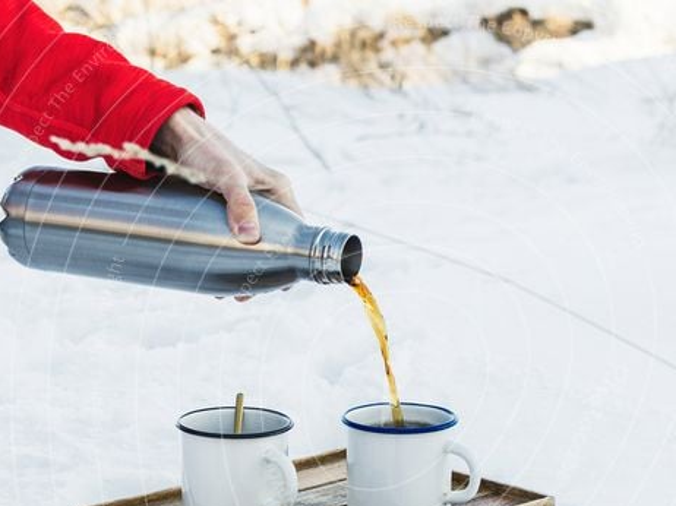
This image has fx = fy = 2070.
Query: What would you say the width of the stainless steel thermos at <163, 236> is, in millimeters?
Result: Somewhere near 78 millimeters.
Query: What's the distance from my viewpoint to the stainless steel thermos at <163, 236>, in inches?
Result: Estimated at 58.4 inches.
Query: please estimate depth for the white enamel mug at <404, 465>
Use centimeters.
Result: Its depth is about 149.8 centimeters.
